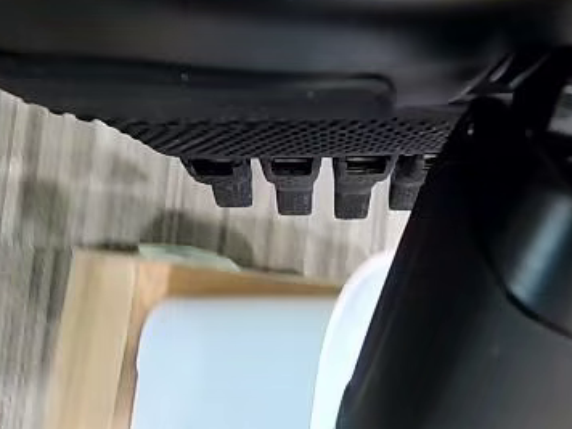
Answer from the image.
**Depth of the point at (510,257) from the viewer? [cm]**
5.9 centimeters

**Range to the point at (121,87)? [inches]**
2.6 inches

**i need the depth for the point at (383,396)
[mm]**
83 millimeters

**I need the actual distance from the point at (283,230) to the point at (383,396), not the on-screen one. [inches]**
27.8 inches

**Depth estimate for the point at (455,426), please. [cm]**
7.1 centimeters

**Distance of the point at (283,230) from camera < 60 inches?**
yes

